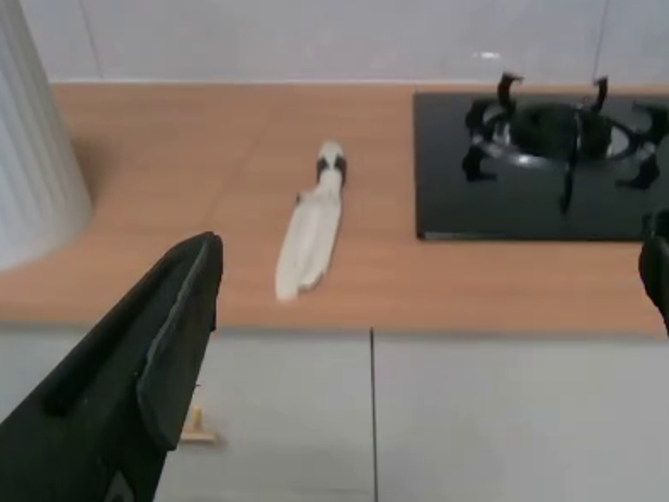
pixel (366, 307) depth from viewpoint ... 408 mm.
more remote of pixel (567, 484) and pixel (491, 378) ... Pixel (567, 484).
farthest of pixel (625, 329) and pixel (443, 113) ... Pixel (443, 113).
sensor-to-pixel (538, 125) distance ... 621 mm.
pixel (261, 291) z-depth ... 420 mm.
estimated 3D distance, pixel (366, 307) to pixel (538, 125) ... 353 mm.
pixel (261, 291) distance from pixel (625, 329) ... 267 mm.
